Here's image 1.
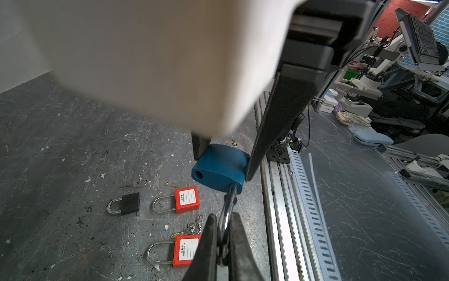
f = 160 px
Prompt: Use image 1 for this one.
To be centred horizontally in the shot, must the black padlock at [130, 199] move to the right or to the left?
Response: right

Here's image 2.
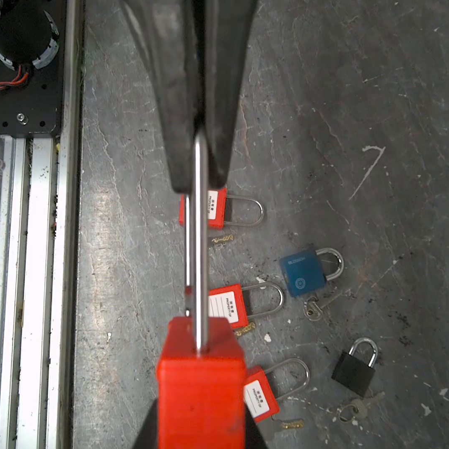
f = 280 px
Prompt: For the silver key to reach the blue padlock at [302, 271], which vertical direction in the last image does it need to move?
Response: up

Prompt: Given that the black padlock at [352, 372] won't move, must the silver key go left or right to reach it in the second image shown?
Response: right

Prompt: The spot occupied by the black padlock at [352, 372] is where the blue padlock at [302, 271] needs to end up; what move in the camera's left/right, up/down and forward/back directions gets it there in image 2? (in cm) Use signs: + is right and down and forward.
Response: (4.6, 9.1, -0.7)

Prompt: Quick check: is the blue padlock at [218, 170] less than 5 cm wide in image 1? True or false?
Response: true

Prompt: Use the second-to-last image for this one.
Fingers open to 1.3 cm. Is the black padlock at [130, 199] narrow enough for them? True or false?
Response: false

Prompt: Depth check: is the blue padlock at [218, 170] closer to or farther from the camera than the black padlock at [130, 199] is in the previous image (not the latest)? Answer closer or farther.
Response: closer

